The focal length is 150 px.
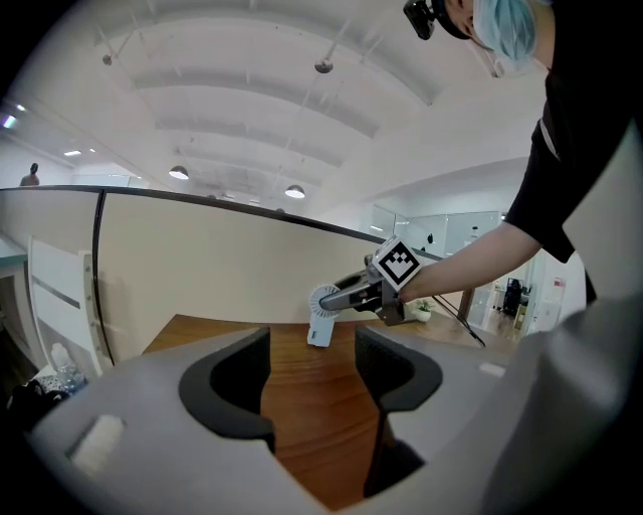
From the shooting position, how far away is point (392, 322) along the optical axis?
25.0 cm

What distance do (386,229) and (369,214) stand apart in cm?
84.9

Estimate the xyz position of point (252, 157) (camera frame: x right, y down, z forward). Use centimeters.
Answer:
(-194.3, -286.1, 370.4)

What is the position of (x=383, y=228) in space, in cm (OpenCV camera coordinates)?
(177.3, -78.2, 404.5)

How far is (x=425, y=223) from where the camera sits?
145.99 inches

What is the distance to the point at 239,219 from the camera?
300mm

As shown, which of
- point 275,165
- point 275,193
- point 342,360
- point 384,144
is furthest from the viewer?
point 275,193

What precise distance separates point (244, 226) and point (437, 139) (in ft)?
9.11

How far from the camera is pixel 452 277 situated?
209 mm

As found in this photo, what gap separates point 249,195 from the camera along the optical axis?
5.24m

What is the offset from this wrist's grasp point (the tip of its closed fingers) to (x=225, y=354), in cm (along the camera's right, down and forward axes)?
(-4.9, -1.1, -5.7)

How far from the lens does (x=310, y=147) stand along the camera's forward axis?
335.5 cm

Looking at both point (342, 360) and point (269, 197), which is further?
point (269, 197)

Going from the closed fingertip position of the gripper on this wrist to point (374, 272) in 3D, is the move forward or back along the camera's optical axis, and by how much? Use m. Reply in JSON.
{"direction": "forward", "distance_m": 0.142}

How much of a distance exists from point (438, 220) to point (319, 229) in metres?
4.37

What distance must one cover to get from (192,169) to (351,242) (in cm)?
614.5

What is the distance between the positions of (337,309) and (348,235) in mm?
214

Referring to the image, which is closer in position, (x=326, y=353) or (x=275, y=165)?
(x=326, y=353)

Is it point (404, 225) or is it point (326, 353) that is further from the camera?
point (404, 225)

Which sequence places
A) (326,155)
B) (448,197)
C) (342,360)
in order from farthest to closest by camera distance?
(326,155) > (448,197) > (342,360)

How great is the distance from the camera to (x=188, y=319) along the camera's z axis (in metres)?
0.26

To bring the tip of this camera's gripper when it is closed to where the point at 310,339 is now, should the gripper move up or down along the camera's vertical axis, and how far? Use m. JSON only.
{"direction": "down", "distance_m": 0.111}

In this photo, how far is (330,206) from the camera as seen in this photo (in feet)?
14.70

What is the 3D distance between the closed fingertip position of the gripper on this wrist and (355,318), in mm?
389

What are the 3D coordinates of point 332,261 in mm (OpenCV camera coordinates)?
(31, 12, 396)

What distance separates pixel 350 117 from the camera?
2385 mm

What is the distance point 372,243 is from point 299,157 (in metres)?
4.31
